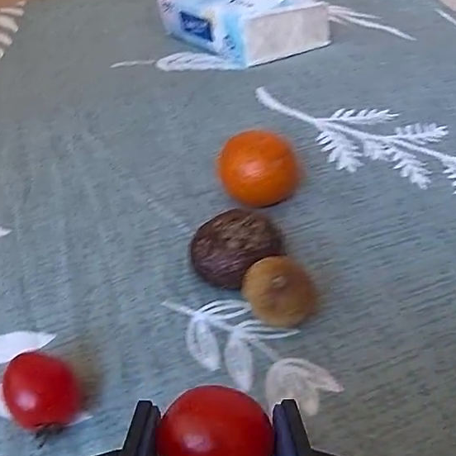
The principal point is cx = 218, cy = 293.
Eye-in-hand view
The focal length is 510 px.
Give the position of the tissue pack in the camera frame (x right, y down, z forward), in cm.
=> (0.2, -21.0, 35.4)
